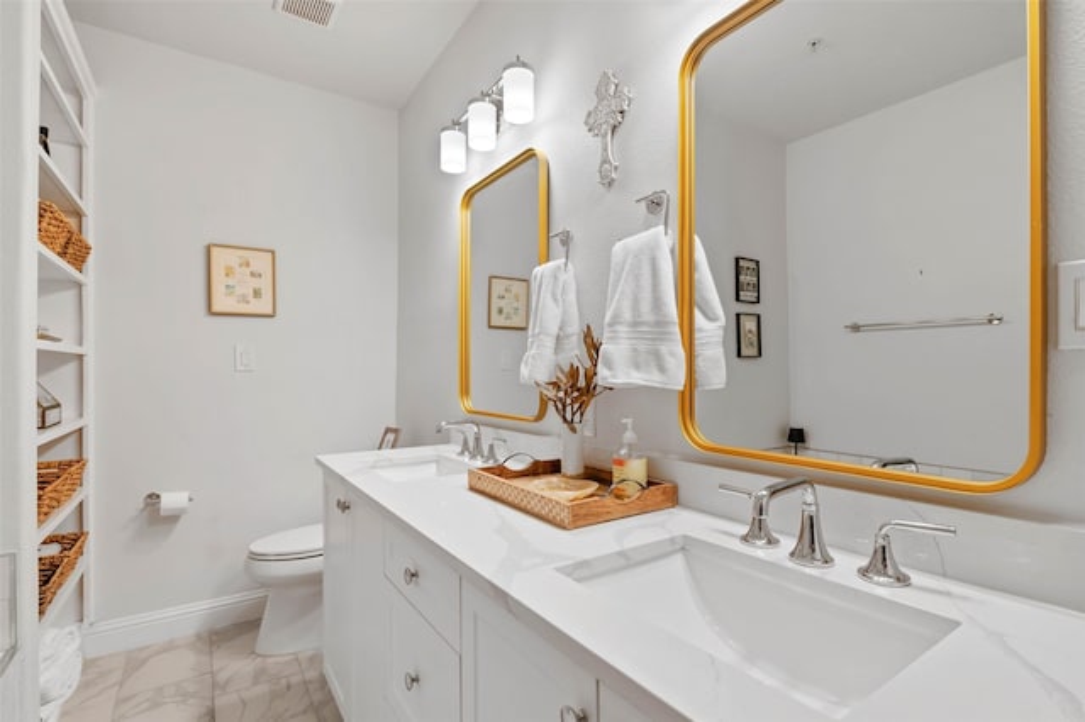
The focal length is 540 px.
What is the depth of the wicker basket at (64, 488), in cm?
164.7
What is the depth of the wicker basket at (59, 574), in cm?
161.9
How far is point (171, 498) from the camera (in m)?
2.209
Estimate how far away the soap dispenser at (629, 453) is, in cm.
118.9
